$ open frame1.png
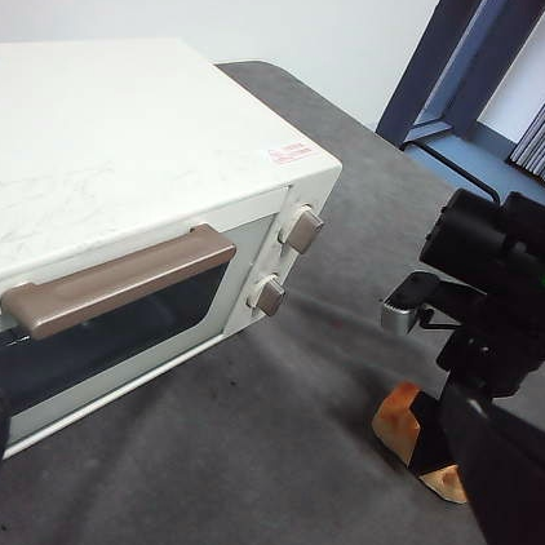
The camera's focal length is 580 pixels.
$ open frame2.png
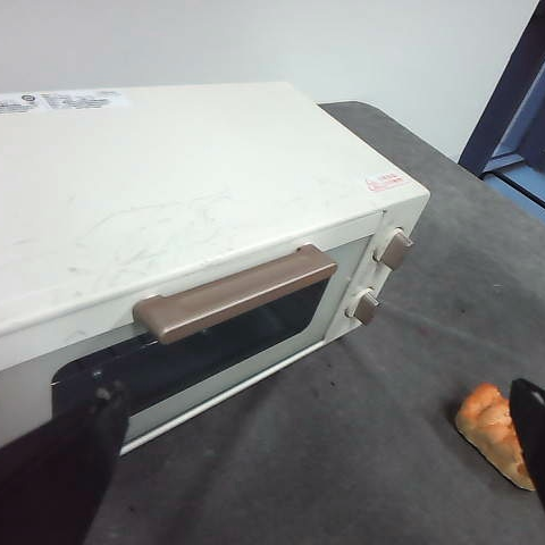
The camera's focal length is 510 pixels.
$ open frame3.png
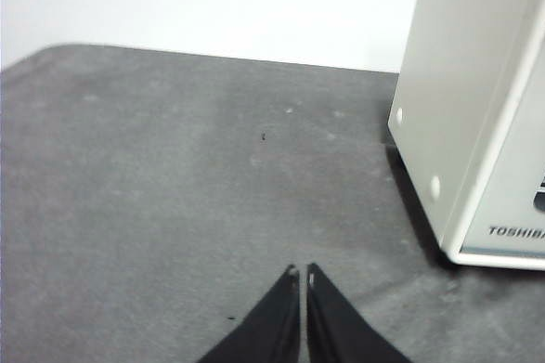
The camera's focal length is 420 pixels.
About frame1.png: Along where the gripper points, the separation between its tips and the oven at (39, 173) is 215 mm.
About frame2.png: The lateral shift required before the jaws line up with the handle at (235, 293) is 51 mm left.
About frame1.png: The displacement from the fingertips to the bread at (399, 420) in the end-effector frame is 146 mm right, 231 mm down and 320 mm forward.
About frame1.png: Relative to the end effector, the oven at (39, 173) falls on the left.
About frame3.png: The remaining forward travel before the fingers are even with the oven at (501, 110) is 115 mm.
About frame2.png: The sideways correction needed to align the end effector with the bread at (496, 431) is 165 mm right.
